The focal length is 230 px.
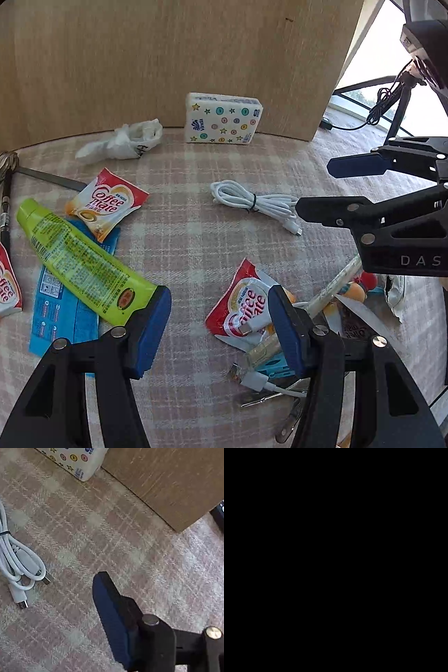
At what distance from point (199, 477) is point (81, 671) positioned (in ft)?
0.56

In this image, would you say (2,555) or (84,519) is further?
(84,519)

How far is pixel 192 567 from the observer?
21.5 centimetres

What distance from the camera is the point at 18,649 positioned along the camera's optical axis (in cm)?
15.3

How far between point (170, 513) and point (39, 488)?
0.384 feet

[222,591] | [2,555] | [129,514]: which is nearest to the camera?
[2,555]

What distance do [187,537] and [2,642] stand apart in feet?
0.60

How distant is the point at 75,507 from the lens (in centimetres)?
18.5

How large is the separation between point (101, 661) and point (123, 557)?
0.281 feet

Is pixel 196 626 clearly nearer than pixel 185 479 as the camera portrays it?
No

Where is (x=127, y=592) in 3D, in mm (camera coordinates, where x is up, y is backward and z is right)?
(-26, -188, 13)

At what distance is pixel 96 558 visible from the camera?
7.25 inches

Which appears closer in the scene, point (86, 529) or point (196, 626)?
point (86, 529)

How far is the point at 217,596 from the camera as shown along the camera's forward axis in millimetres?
221

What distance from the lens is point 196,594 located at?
0.695ft

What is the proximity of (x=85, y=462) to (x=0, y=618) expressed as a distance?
5.24 inches

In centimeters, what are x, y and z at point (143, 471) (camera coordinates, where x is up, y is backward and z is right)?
(7.0, -18.0, 2.9)

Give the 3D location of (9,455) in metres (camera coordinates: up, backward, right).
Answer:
(0.092, -0.173, -0.088)

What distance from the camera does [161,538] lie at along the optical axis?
8.17 inches

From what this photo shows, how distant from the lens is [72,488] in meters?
0.19

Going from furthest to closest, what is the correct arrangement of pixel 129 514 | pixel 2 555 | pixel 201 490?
1. pixel 129 514
2. pixel 201 490
3. pixel 2 555

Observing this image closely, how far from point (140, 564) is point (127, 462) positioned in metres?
0.09

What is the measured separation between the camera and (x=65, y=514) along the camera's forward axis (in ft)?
0.59
